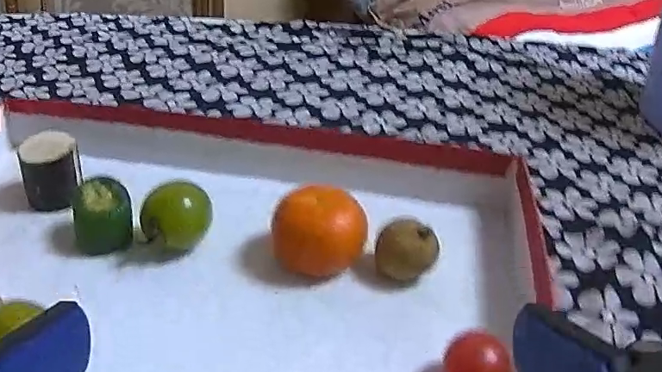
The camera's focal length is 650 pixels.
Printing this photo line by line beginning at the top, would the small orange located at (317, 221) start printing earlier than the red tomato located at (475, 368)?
Yes.
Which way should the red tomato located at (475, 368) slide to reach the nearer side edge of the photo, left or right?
Right.
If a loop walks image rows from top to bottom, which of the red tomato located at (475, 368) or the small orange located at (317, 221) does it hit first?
The small orange.
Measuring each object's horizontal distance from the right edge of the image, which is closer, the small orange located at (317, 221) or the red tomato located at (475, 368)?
The red tomato.
